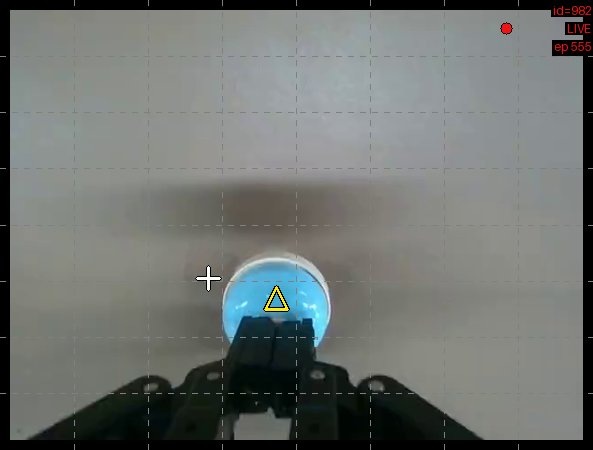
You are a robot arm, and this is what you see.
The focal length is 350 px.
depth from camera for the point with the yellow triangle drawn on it 177 mm
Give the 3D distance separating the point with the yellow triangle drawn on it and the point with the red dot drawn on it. 182 mm
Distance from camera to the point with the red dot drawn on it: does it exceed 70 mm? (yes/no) yes
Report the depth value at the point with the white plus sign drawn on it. 208 mm
